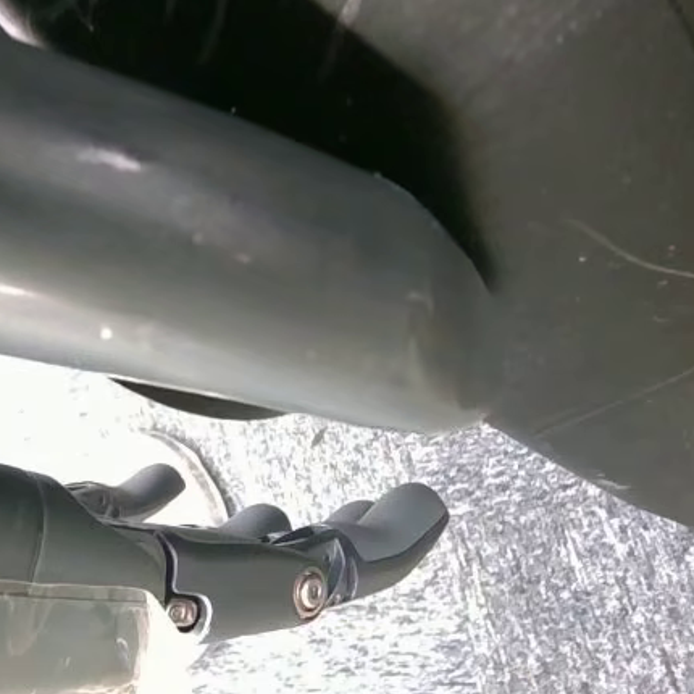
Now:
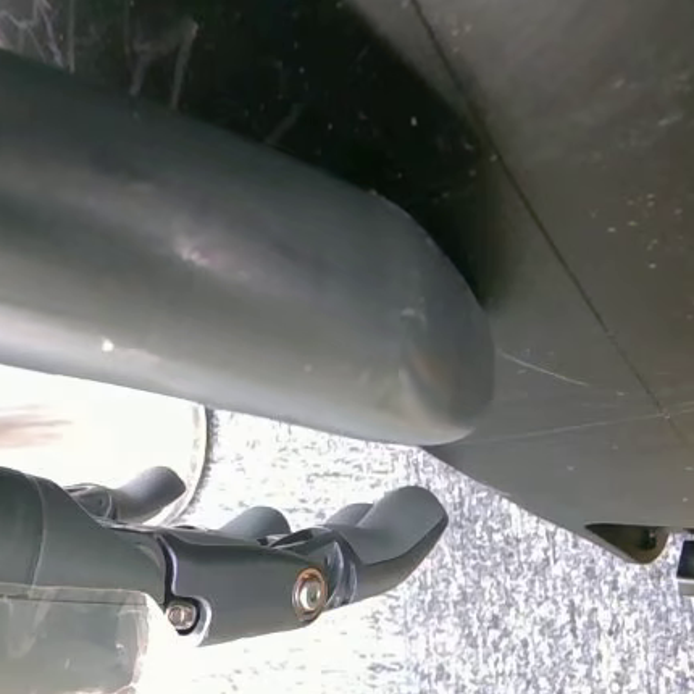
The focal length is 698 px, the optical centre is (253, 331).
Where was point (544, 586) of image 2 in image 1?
[628, 639]
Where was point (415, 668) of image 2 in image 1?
out of view
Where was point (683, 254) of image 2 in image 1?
out of view
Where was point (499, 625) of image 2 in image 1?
[590, 693]
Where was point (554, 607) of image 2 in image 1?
[645, 660]
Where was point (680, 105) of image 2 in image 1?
out of view
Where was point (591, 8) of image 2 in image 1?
out of view
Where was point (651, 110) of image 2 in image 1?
out of view
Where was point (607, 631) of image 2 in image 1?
out of view
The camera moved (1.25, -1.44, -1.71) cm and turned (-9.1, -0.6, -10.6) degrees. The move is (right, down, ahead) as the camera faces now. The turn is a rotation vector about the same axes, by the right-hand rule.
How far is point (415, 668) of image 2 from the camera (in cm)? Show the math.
Match in image 1: out of view, so can't triangulate
Estimated depth ≈ 73.2 cm
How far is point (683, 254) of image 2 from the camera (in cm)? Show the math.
Match in image 1: out of view, so can't triangulate
Estimated depth ≈ 6.6 cm
